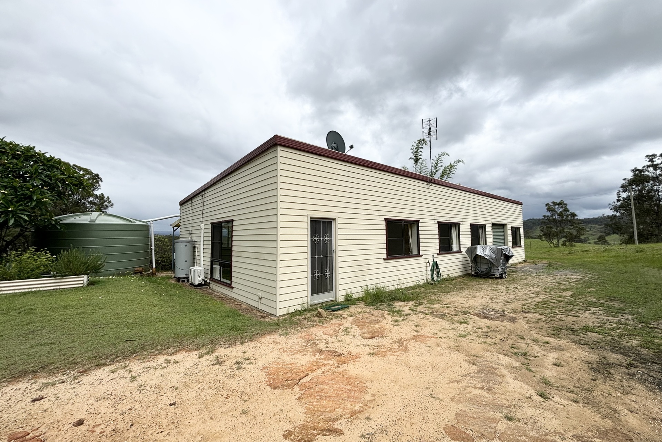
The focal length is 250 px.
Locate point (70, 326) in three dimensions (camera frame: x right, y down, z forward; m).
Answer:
(-4.47, 1.81, 4.32)

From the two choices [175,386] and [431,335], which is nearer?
[175,386]

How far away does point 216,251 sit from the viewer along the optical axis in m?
8.34

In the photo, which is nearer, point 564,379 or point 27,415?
point 27,415

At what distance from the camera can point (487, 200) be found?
1310 cm

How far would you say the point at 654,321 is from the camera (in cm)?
461

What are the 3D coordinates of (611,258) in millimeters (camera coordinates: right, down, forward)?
(16719, 2209, 14977)

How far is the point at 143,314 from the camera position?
5125mm

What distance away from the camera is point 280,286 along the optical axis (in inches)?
205

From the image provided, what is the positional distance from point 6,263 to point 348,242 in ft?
31.8

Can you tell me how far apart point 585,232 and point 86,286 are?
45070 millimetres

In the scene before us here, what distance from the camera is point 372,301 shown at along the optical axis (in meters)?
6.25

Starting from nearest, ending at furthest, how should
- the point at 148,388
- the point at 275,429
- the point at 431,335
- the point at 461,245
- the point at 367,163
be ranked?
the point at 275,429, the point at 148,388, the point at 431,335, the point at 367,163, the point at 461,245

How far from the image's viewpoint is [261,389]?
8.72 ft

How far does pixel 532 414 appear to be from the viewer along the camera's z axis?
2260 mm

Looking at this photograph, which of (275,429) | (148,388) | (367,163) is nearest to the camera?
(275,429)

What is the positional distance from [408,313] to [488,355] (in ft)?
6.60

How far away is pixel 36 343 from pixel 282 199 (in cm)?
428

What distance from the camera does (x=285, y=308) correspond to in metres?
5.30

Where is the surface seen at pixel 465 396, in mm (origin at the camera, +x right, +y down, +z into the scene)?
(1358, 1760, 2527)

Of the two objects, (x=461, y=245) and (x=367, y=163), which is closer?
(x=367, y=163)

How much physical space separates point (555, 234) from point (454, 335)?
36.7 meters

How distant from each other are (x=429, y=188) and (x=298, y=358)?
8002 mm
